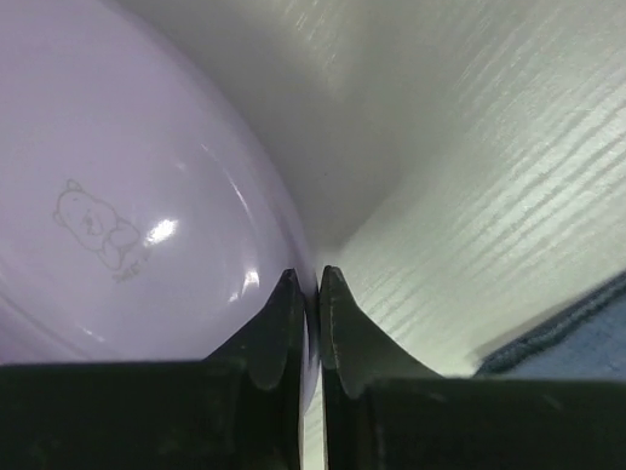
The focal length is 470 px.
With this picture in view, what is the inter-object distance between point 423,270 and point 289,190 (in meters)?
0.050

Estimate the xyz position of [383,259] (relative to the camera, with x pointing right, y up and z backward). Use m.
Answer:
(0.023, -0.008, -0.157)

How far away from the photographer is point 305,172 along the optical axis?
0.477ft

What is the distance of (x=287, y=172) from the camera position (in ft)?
0.484

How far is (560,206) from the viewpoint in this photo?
0.128 metres

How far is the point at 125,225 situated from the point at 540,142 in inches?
5.31

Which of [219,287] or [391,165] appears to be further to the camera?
[219,287]

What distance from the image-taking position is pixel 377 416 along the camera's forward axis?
0.033 m

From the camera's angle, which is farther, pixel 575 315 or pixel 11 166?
pixel 11 166

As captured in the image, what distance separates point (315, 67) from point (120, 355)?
0.150 meters

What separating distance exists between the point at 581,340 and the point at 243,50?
13.5cm

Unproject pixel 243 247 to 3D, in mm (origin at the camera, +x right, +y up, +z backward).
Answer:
(-23, -4, -158)

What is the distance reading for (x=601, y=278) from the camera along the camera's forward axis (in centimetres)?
13.6

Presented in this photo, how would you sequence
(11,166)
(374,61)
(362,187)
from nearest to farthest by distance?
(374,61) → (362,187) → (11,166)

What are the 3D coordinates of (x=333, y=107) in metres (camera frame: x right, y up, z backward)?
(0.006, 0.036, -0.130)

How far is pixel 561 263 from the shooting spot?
0.137m

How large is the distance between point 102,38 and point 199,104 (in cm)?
3.3

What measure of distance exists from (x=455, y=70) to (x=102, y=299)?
6.18 inches

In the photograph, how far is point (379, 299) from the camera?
168 mm

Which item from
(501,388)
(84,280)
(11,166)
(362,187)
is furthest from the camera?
(84,280)

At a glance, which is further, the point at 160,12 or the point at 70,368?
the point at 160,12

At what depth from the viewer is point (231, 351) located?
8.4 cm

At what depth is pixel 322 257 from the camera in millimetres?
164
